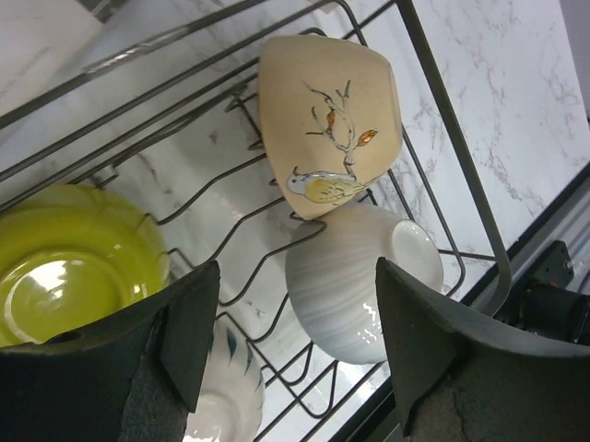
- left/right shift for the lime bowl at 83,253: 0.106 m left
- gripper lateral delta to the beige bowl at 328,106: 0.016 m right
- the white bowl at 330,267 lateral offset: 0.020 m right
